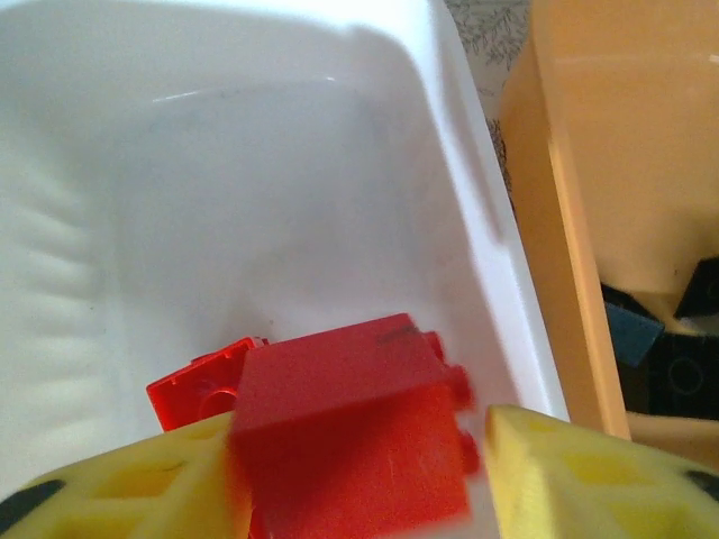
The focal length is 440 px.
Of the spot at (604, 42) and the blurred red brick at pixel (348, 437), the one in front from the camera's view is the blurred red brick at pixel (348, 437).
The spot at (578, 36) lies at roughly 0.194 m from the camera.
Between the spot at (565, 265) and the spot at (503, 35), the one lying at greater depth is the spot at (503, 35).
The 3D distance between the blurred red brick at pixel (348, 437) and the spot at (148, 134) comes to 0.171 m.
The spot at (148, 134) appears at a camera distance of 0.191 m.
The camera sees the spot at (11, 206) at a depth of 0.147 m.
